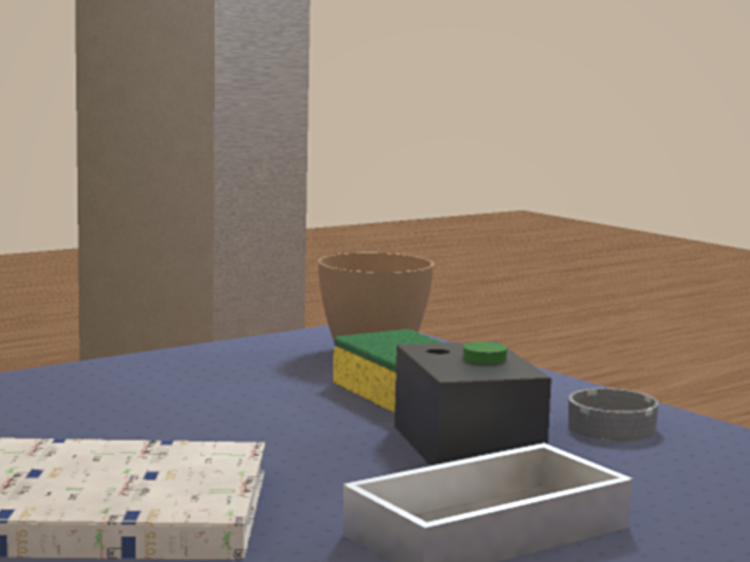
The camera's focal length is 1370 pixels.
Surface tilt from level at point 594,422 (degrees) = 88
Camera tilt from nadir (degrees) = 79
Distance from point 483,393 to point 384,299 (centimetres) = 23.2
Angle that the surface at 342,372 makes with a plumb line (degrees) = 0
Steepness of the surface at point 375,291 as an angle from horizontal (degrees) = 83
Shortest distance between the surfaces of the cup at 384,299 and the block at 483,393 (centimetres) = 14.1
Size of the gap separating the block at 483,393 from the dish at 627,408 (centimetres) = 4.0
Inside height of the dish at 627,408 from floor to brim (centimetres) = 1.3
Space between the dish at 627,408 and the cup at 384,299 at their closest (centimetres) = 16.7
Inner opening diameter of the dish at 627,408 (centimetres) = 5.1
